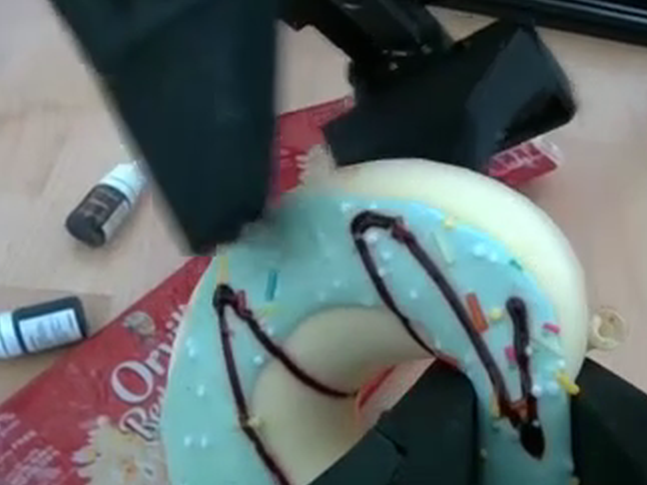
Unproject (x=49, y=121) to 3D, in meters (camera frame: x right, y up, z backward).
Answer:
(-0.138, 0.062, -0.365)

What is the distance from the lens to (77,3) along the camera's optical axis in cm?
10.3

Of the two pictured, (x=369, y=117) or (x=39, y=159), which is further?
(x=39, y=159)

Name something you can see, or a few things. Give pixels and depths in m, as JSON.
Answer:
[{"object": "frosted donut", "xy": [399, 321], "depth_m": 0.086}]

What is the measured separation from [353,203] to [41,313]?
21.8 cm

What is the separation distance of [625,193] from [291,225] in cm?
33.2

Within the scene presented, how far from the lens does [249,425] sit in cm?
10.1

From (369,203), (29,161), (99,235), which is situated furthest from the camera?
(29,161)

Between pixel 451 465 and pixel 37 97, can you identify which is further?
pixel 37 97

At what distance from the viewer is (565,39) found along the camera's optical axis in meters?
0.466

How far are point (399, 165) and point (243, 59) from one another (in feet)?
0.084

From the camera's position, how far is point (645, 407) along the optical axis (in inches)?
2.89

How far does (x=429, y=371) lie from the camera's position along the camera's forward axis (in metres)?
0.093

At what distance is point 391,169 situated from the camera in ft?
0.307

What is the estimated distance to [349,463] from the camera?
67 millimetres

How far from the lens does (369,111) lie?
0.537 ft

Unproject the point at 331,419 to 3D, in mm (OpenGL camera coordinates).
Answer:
(2, -27, -99)

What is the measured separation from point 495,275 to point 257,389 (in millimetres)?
41
